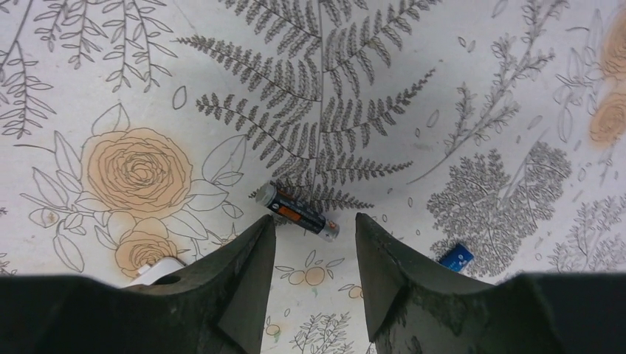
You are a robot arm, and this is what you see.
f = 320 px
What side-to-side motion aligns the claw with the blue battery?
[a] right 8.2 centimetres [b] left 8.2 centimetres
a
